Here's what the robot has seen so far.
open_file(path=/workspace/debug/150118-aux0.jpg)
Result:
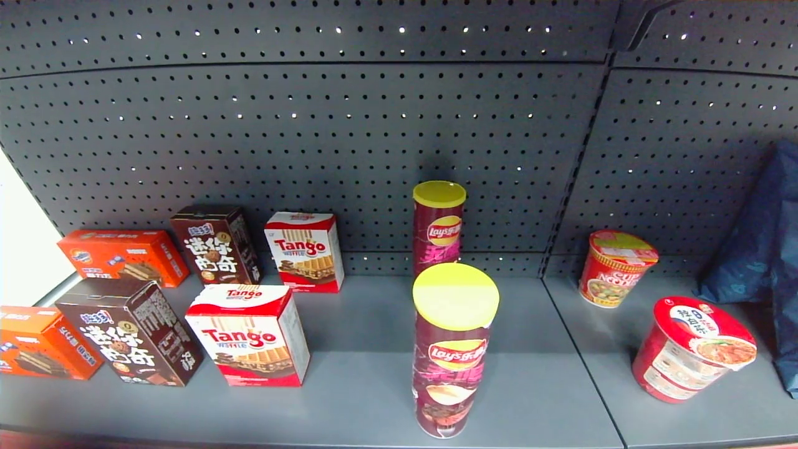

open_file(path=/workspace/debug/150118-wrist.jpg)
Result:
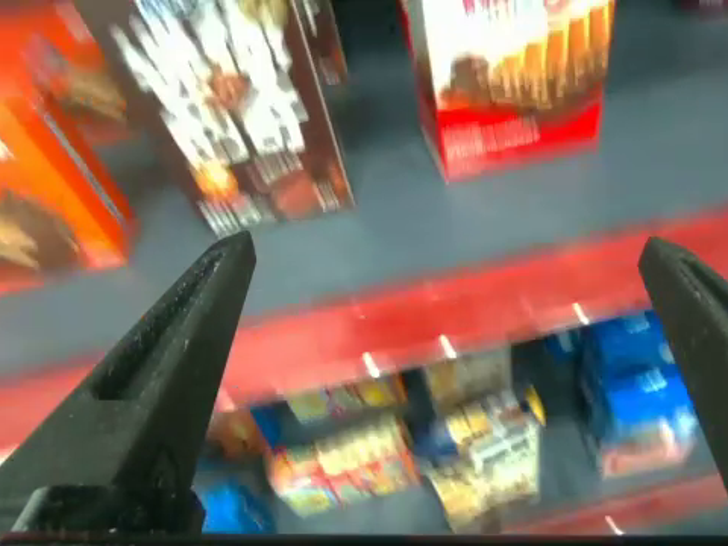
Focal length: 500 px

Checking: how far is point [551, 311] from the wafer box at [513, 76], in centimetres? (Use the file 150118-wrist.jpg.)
12.7
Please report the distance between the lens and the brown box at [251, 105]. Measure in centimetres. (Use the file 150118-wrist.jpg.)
25.4
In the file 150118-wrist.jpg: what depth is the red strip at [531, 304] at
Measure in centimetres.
25.2
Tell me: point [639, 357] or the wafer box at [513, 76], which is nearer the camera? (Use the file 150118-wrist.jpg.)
wafer box at [513, 76]
